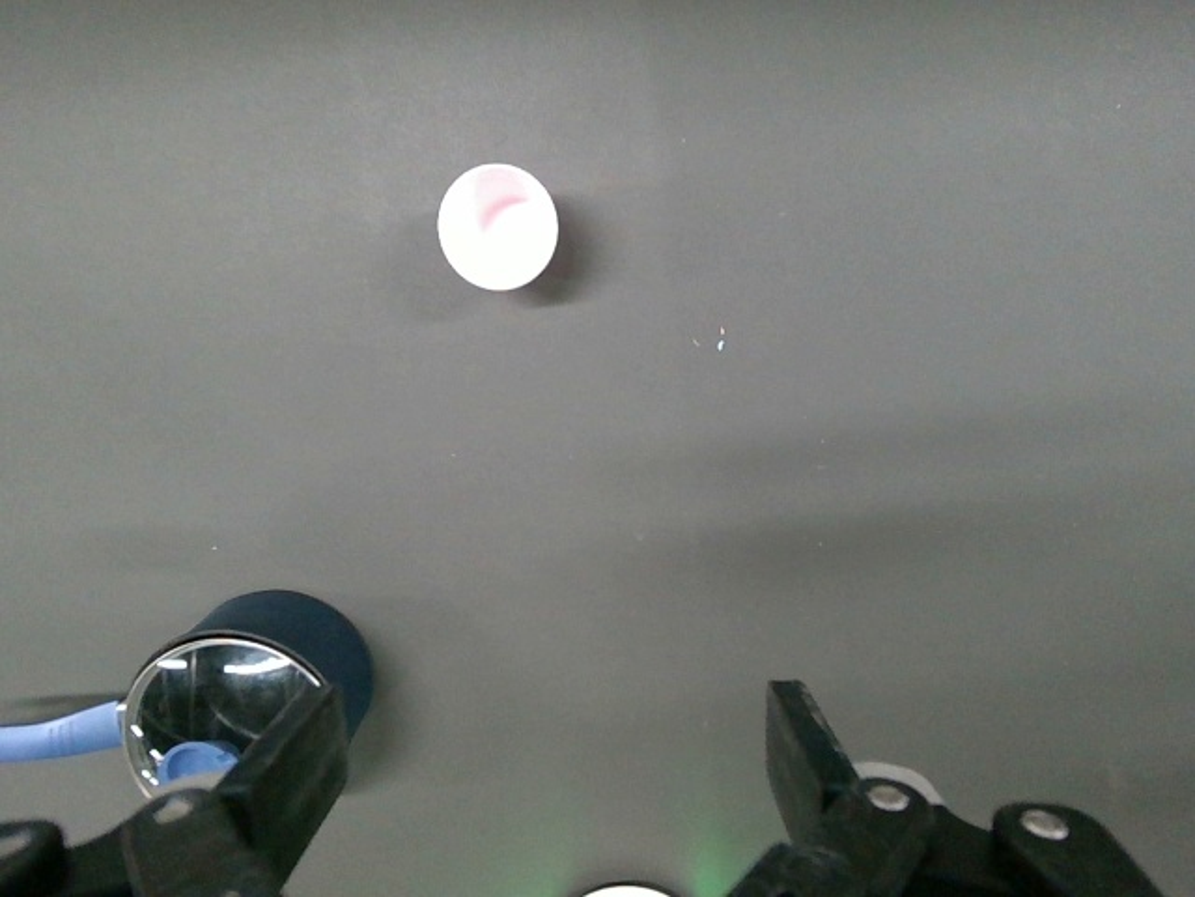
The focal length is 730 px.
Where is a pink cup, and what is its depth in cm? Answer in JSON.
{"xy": [499, 228], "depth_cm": 49.2}
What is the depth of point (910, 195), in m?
0.522
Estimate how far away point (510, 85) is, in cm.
50.8
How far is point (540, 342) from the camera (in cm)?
55.4
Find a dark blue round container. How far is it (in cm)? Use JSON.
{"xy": [318, 634], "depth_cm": 58.3}
